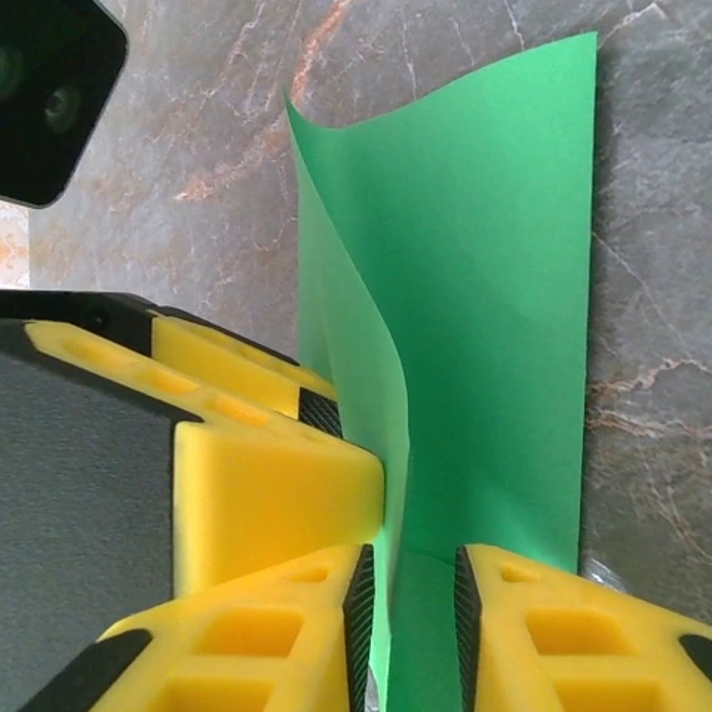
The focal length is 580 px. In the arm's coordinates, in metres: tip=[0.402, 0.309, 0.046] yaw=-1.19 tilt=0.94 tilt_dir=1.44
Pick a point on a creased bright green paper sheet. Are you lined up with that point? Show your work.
Creased bright green paper sheet: at (445, 211)
Going straight down, the gripper lands at: (508, 537)
Offset right in the image ≈ -0.016 m
Offset up in the image ≈ 0.061 m
Image right, in the arm's axes = (cos(yaw), sin(yaw)) = (cos(-1.19), sin(-1.19)) = (0.372, -0.928)
Image up, in the arm's axes = (-sin(yaw), cos(yaw)) = (0.928, 0.372)
Move = offset right × image right + offset up × image up = -0.016 × (0.372, -0.928) + 0.061 × (0.928, 0.372) = (0.051, 0.038) m
New position = tip + move = (0.402, 0.309) + (0.051, 0.038) = (0.453, 0.347) m
Distance to move = √(0.051² + 0.038²) = 0.064 m
Lined up (within 0.02 m)? 0.064 ≥ 0.02, so no
